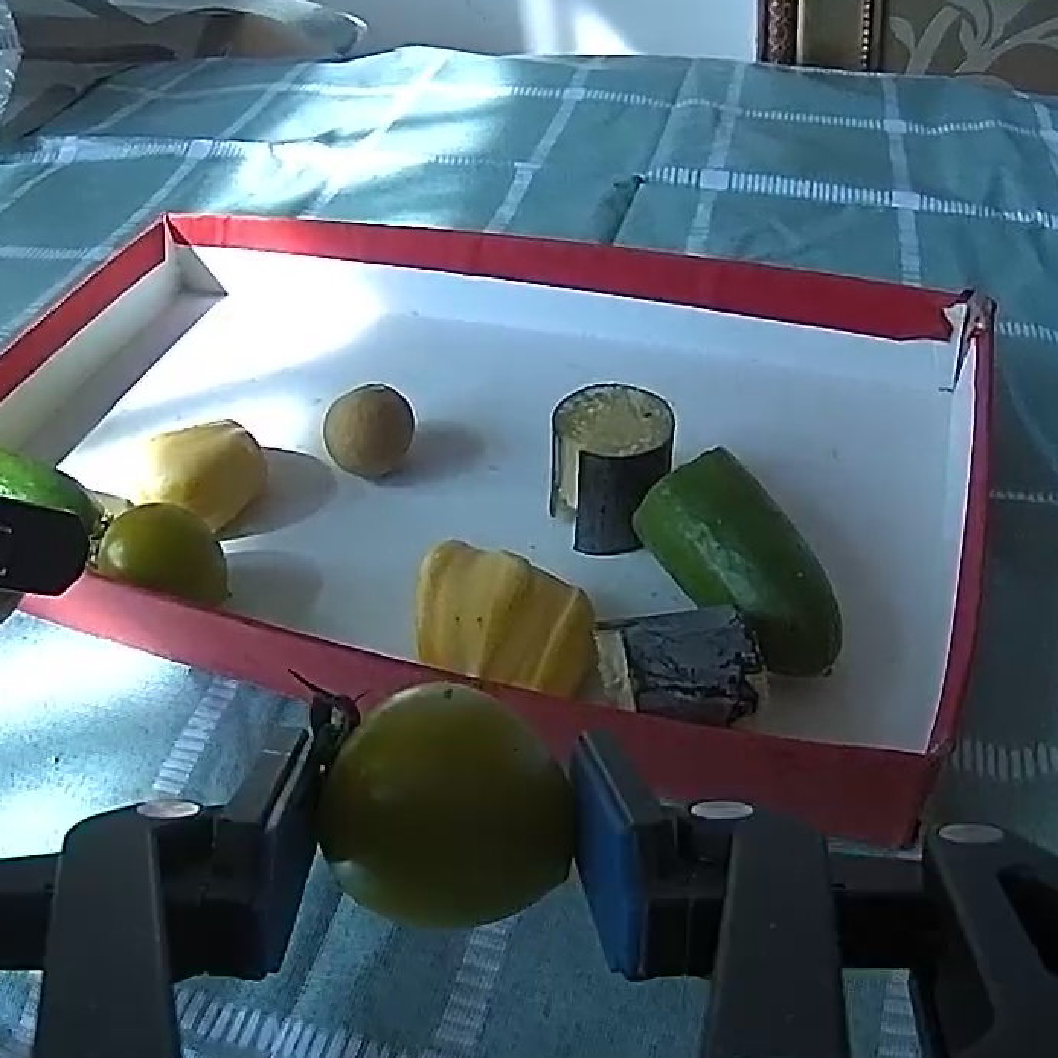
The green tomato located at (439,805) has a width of 1.1 in.
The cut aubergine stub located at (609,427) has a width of 1.2 in.
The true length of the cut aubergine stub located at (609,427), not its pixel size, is 1.9 in.
